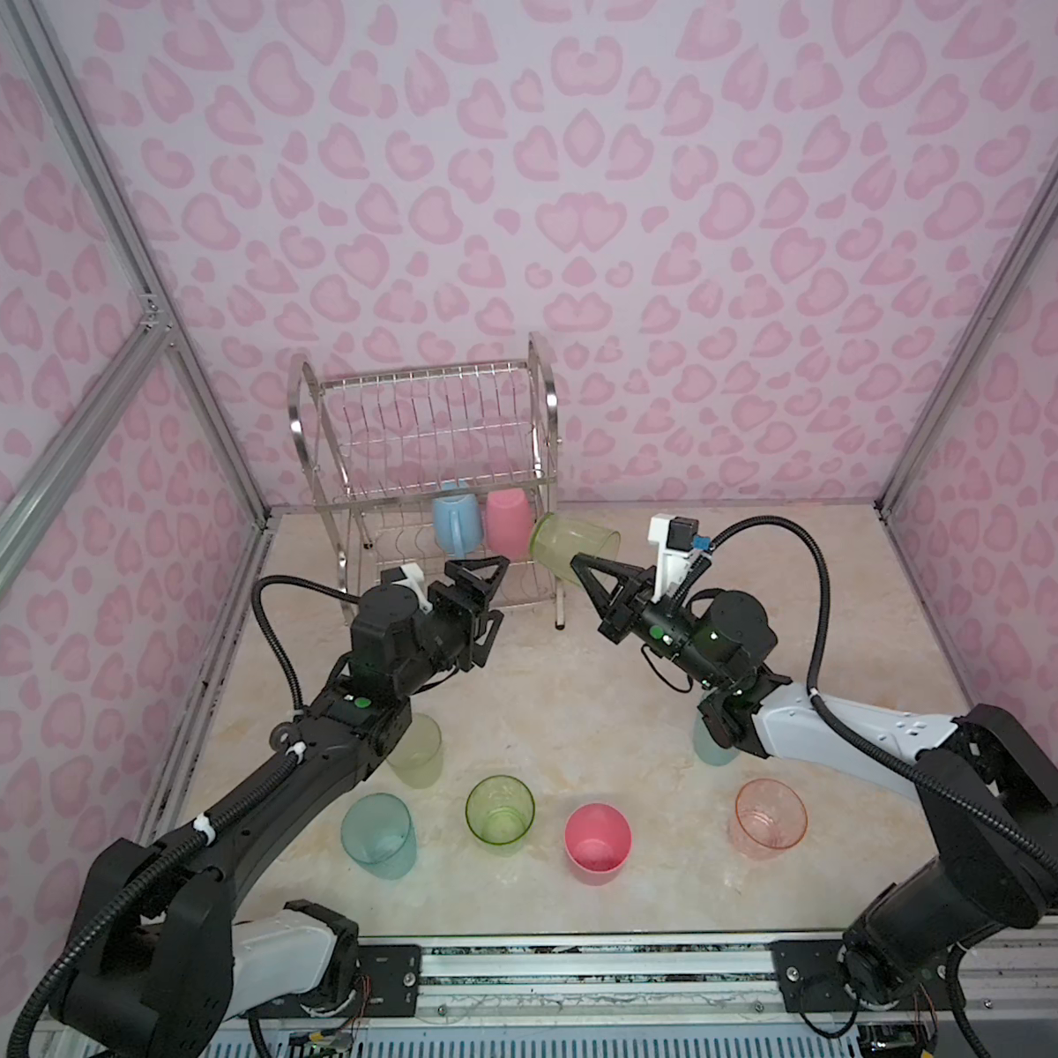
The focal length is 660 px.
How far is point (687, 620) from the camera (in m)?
0.706
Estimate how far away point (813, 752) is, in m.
0.599
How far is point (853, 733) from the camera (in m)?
0.551
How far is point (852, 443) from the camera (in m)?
1.166
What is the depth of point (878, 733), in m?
0.532
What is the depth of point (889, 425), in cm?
113.8
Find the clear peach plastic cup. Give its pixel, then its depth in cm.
(768, 817), 85.8 cm
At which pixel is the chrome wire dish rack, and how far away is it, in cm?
(463, 435), 117.3 cm
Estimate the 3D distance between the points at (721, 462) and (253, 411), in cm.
81.3
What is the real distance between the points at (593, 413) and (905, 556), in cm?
63.8
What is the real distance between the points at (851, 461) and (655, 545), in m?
0.691
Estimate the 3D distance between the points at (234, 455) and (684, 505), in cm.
81.2
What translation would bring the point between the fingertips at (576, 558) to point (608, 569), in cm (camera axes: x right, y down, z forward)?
3.5, 1.3, -2.9
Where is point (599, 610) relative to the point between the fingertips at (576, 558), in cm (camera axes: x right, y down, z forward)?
2.5, 5.9, -1.9
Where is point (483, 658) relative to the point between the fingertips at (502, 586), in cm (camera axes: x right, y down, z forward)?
-2.0, 8.4, -2.8
